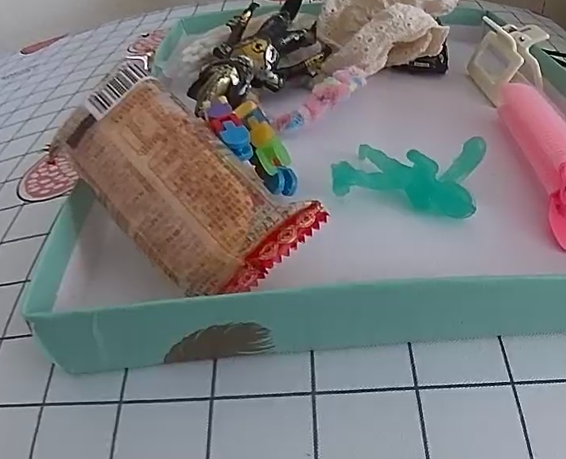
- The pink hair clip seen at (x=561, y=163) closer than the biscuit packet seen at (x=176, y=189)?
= No.
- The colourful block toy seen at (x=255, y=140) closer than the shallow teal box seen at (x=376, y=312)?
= No.
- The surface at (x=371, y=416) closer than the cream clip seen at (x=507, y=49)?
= Yes.
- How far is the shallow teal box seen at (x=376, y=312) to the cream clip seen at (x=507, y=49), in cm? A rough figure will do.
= 20
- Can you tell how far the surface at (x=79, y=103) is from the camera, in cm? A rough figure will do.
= 33
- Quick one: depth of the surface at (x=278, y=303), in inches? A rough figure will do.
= 5
